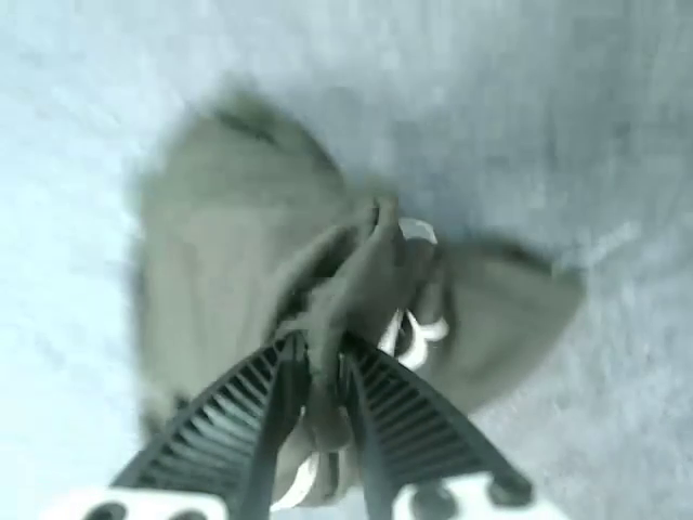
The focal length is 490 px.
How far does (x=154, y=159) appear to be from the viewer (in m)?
0.25

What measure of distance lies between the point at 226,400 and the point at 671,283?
0.17m

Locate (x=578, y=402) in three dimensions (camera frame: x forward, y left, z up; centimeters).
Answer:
(19.6, -9.4, -5.6)

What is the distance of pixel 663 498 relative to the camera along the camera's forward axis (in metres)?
0.19

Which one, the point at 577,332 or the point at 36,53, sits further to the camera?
the point at 36,53

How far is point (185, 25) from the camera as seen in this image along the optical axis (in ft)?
0.76

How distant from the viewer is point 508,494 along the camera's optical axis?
0.246 feet

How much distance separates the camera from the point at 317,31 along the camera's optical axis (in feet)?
0.69

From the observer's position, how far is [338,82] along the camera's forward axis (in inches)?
8.28

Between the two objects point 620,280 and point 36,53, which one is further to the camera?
point 36,53

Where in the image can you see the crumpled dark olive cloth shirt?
[217,237]

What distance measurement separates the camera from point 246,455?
86mm

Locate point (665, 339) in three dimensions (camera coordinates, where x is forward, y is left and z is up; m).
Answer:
(0.183, -0.119, -0.029)

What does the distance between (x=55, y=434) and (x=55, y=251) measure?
11.7 centimetres

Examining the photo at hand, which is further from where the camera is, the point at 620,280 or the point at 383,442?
the point at 620,280

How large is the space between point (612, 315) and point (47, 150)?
0.963 ft

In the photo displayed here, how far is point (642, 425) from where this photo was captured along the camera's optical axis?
0.19 metres

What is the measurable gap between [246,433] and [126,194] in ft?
0.68
